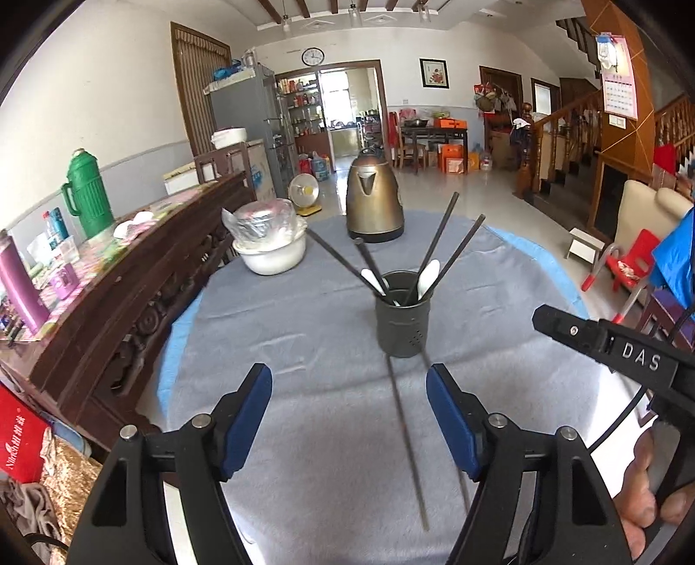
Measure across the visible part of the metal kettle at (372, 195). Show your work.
Physical span: about 12.9 cm
Opposite edges: (346, 197), (398, 194)
Span in pixels = sqrt((398 - 346)^2 + (197 - 194)^2) = 52 px
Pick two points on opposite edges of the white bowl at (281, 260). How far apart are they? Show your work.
Physical span: about 14.9 cm
Opposite edges: (242, 259), (305, 250)
Span in pixels = sqrt((305 - 242)^2 + (259 - 250)^2) = 64 px
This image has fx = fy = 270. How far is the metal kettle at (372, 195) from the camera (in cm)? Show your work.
Depth = focal length * physical span / span in pixels = 270 * 12.9 / 52 = 67.0 cm
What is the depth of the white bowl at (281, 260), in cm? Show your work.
Depth = focal length * physical span / span in pixels = 270 * 14.9 / 64 = 62.9 cm
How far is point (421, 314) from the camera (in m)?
0.332
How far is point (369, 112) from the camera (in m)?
3.970
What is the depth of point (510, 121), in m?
3.473
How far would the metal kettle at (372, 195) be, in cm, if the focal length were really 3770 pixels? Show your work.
Depth = focal length * physical span / span in pixels = 3770 * 12.9 / 52 = 935.2 cm
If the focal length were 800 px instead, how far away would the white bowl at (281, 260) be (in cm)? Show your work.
Depth = focal length * physical span / span in pixels = 800 * 14.9 / 64 = 186.2 cm
